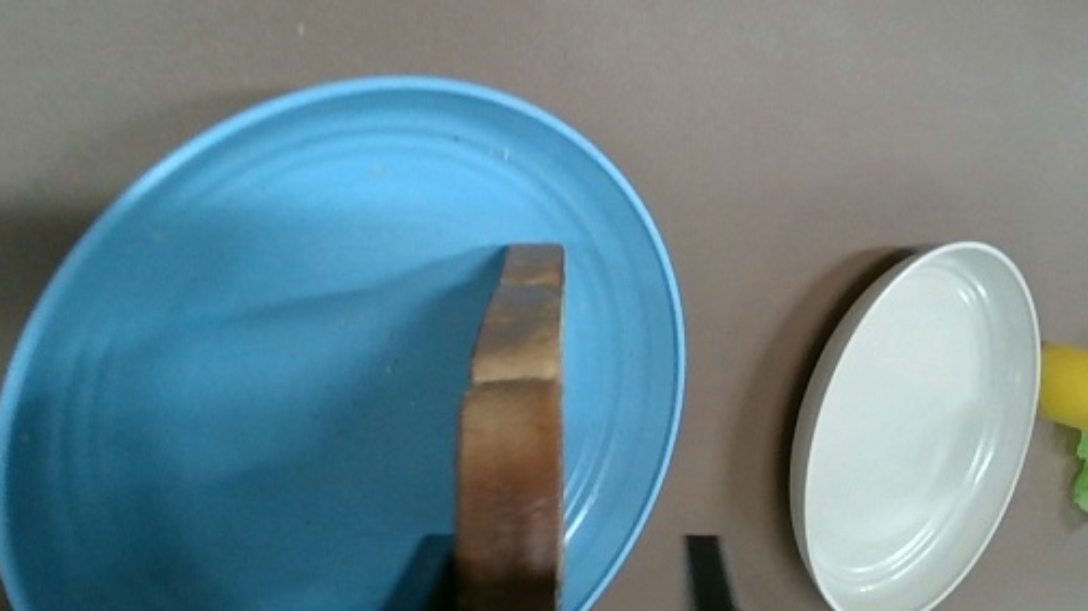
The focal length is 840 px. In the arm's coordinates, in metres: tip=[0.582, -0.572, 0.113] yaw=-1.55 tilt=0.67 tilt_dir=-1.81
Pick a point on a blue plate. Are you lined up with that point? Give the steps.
Blue plate: pixel (221, 460)
Where the gripper would land if lowered vertically: (364, 404)
Error right in the picture ~ -0.041 m
Error up in the picture ~ -0.004 m
Picture right, in the arm's axes = (cos(yaw), sin(yaw)) = (cos(-1.55), sin(-1.55)) = (0.021, -1.000)
Picture up, in the arm's axes = (-sin(yaw), cos(yaw)) = (1.000, 0.021)
Move = error right * picture right + error up * picture up = -0.041 * (0.021, -1.000) + (-0.004) * (1.000, 0.021) = (-0.005, 0.041) m
New position = tip + move = (0.582, -0.572) + (-0.005, 0.041) = (0.577, -0.531) m
Length of the move = sqrt((-0.005)**2 + 0.041**2) = 0.041 m
Lined up (within 0.02 m)? 0.041 >= 0.02, so no
